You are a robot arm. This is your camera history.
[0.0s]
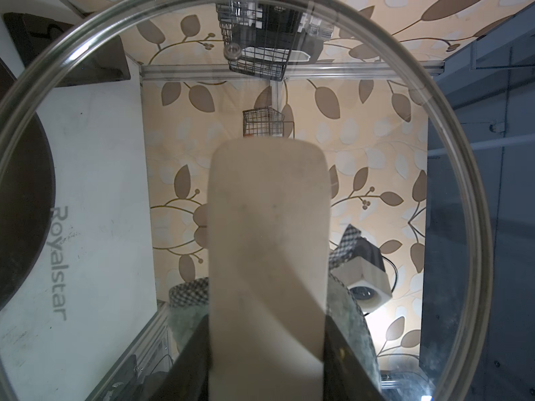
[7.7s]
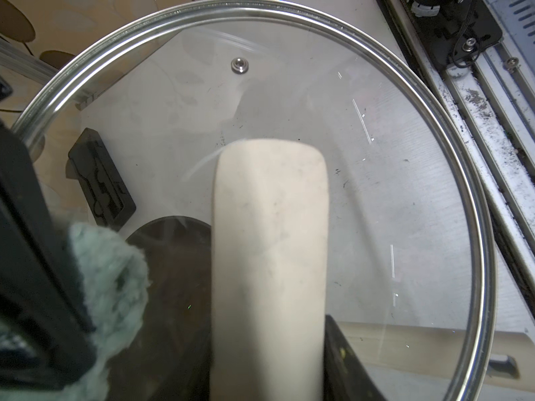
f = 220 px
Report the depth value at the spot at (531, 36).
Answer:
~26.4 centimetres
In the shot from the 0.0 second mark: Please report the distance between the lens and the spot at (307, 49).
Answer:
~30.7 centimetres
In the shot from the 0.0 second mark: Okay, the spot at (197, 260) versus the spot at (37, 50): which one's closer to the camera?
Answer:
the spot at (37, 50)
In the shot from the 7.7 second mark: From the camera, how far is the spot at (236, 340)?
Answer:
~7.5 centimetres
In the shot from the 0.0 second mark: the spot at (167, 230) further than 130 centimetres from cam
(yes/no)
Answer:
no
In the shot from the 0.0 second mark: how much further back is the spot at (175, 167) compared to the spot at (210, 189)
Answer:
~69.1 centimetres
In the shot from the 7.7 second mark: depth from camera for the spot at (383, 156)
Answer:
~31.4 centimetres
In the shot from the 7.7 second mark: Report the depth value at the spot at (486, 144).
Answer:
~27.1 centimetres
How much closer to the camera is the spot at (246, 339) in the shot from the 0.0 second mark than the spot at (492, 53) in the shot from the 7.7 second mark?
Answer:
20.1 centimetres
